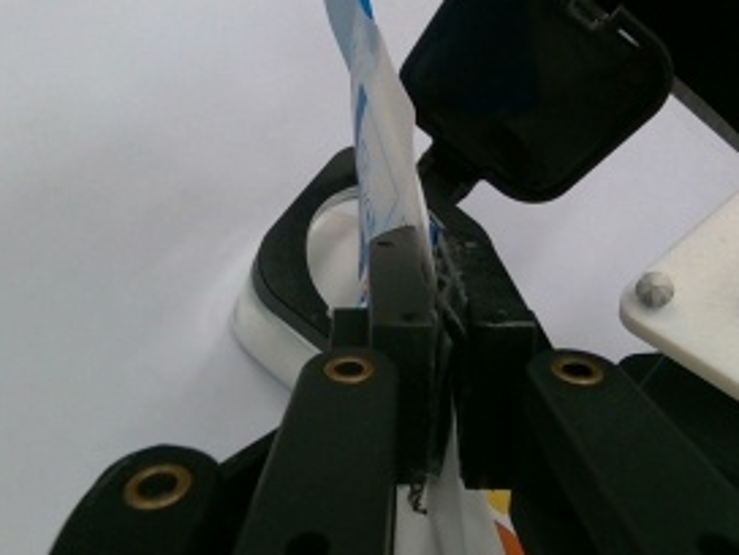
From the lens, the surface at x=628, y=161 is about 15 in away.
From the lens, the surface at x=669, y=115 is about 16 in away.
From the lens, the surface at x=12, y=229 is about 10 in away.
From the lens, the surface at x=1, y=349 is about 9 in away.
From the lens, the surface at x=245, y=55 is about 12 in away.
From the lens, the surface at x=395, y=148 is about 5 in away.
